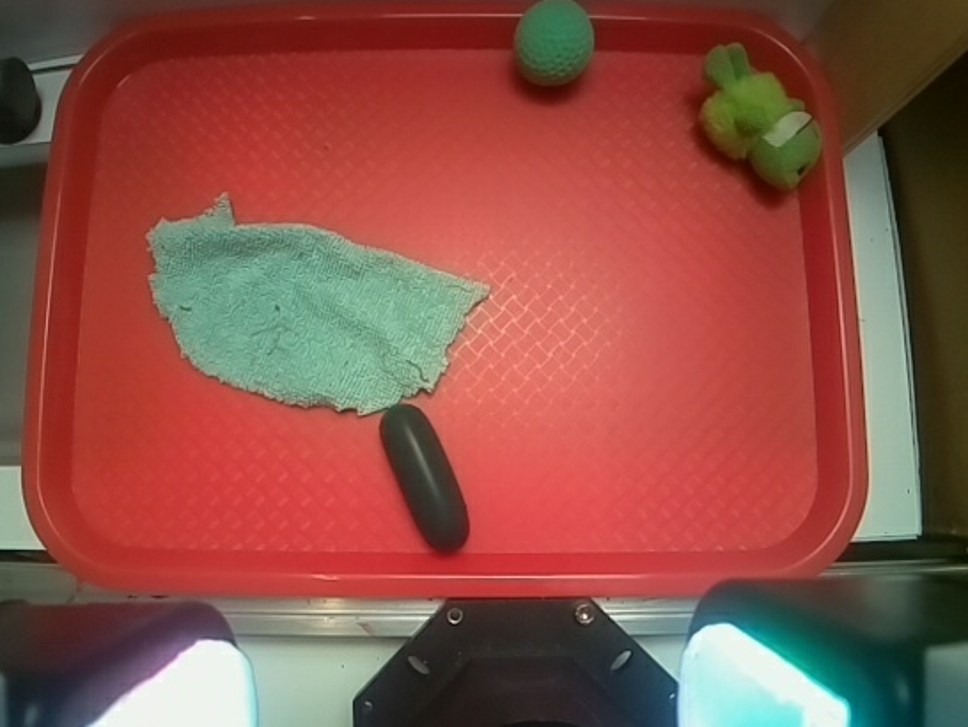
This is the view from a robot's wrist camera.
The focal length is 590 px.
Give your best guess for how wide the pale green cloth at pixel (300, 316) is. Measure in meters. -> 0.087m
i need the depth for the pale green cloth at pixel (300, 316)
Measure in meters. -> 0.291m
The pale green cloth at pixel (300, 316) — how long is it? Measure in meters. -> 0.158m
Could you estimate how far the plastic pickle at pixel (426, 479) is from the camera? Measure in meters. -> 0.268m
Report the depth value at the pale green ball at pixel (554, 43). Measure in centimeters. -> 28.1cm
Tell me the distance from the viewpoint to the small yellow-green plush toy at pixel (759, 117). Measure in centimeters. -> 27.8cm
